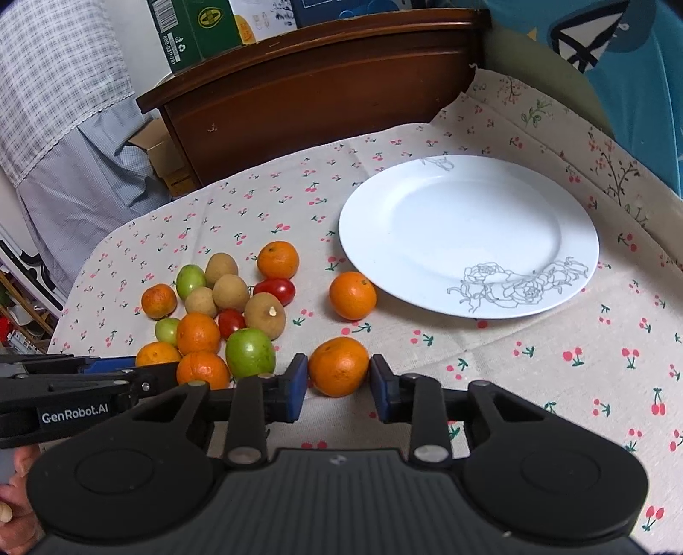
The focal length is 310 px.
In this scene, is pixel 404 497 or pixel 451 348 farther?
pixel 451 348

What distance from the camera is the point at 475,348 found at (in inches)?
6.51

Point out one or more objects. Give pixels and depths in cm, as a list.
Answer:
- white plate [453, 214]: 24.4 cm
- orange mandarin [338, 366]: 15.2 cm
- cream tablecloth [555, 363]: 14.3 cm

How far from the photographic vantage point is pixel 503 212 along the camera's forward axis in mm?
231

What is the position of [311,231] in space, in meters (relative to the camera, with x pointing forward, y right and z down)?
(0.276, -0.022, -0.049)

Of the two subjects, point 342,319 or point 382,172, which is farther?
point 382,172

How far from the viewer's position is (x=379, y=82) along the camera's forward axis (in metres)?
0.353

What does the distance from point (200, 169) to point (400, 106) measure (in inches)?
12.38

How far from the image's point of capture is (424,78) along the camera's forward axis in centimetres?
34.5

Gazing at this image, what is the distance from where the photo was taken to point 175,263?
0.294 meters

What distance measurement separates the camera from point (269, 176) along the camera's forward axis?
36.4 cm

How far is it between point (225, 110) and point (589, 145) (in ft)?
1.414

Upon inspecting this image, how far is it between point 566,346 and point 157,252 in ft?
1.278

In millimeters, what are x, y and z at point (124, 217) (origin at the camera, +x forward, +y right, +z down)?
(543, -439, -142)

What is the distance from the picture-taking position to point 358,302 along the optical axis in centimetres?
18.9

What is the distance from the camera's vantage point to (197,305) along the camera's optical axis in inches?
8.45

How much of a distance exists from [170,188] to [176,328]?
1.725 ft

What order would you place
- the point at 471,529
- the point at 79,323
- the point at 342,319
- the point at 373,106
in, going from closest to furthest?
the point at 471,529 → the point at 342,319 → the point at 79,323 → the point at 373,106
